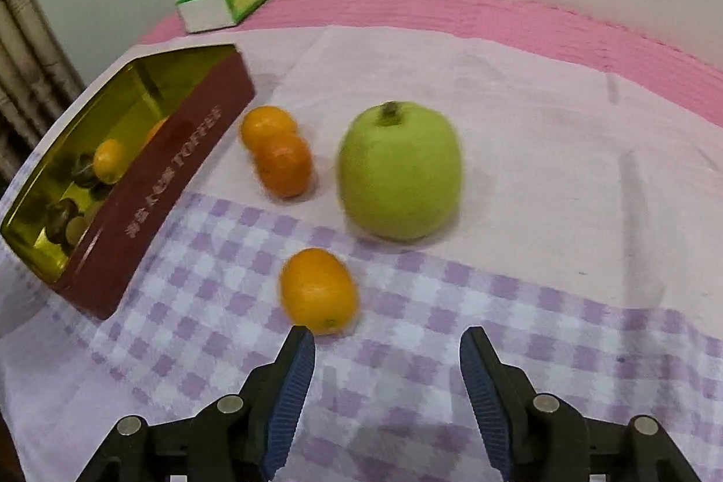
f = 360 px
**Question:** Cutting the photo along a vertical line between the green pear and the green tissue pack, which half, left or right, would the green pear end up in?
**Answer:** Right

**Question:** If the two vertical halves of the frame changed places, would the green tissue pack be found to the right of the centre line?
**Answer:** Yes

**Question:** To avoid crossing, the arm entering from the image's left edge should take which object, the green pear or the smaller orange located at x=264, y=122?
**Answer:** The smaller orange

